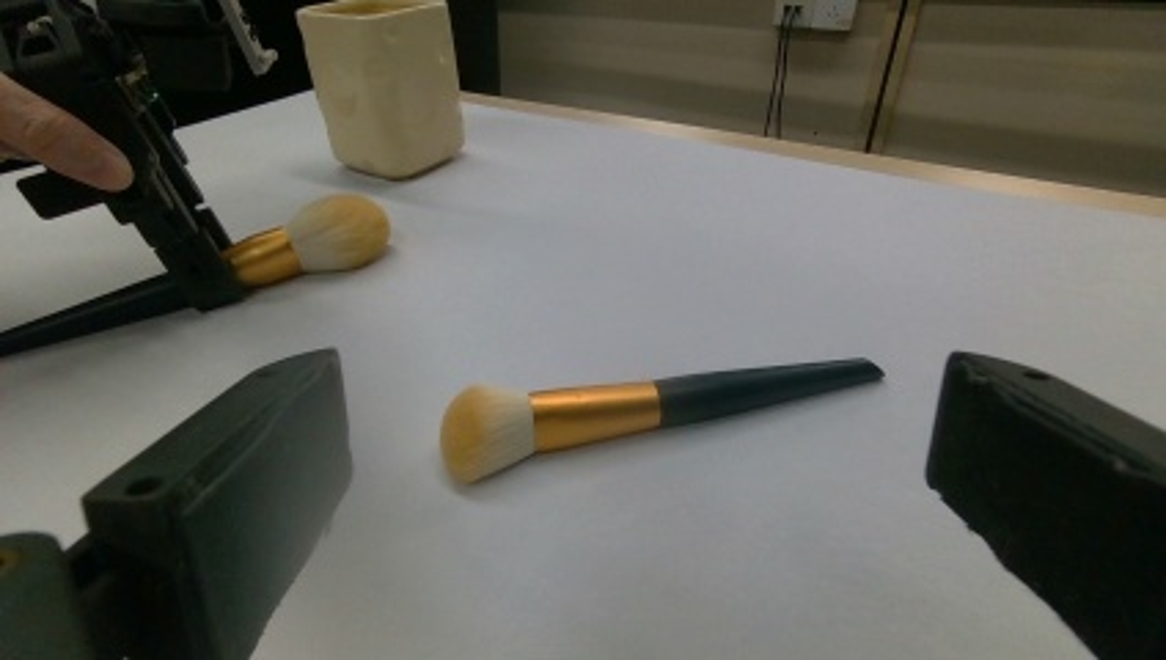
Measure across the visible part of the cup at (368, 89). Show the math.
True size ≈ 9.5 cm
Opposite edges: (318, 98), (454, 75)
Size in the image = √((454 - 318)² + (98 - 75)²) = 138 px
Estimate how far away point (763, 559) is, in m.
0.177
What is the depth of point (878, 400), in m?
0.230
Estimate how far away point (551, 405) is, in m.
0.208
